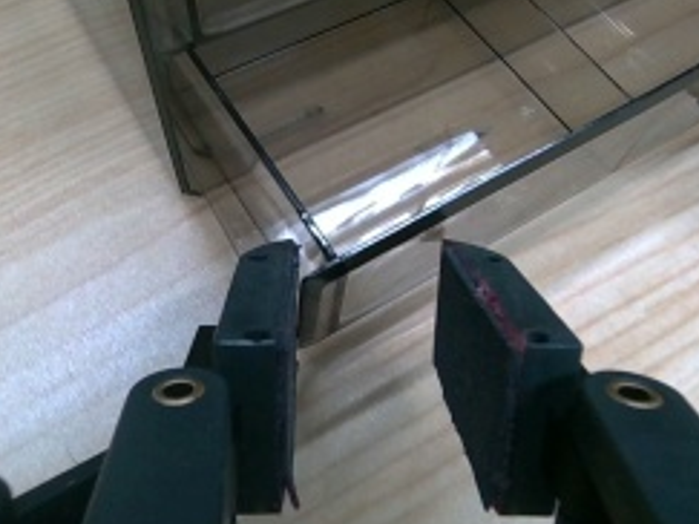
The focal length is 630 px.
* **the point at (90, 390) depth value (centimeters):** 14.7
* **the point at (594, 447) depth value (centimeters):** 6.7
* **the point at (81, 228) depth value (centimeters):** 16.7
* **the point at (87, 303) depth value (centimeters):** 15.7
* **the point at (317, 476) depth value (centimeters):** 14.3
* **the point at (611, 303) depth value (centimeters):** 19.5
